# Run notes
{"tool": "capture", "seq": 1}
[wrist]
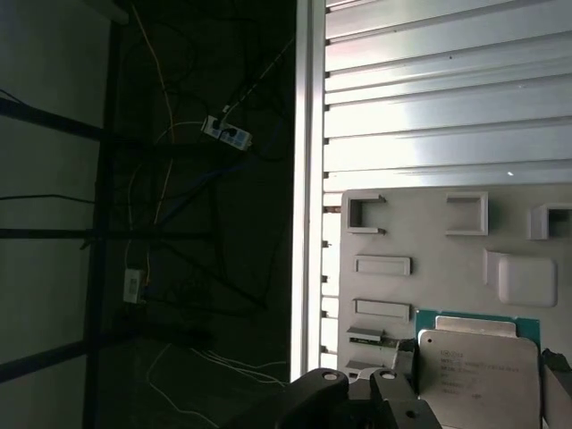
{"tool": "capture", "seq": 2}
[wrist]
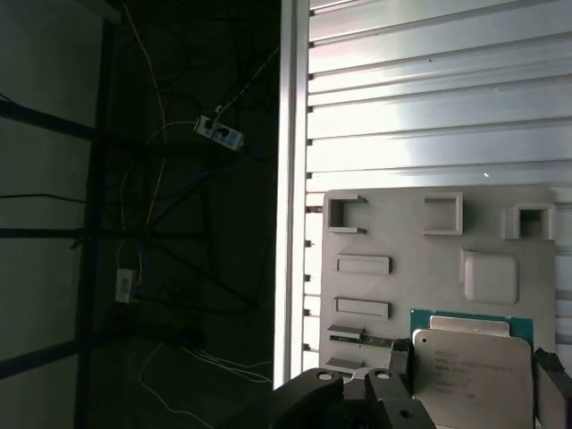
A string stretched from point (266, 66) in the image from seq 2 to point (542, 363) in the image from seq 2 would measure 5 ft.
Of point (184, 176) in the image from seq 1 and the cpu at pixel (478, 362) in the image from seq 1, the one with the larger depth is point (184, 176) in the image from seq 1.
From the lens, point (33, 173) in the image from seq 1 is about 4 ft away.
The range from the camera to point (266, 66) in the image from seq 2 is 4 ft.
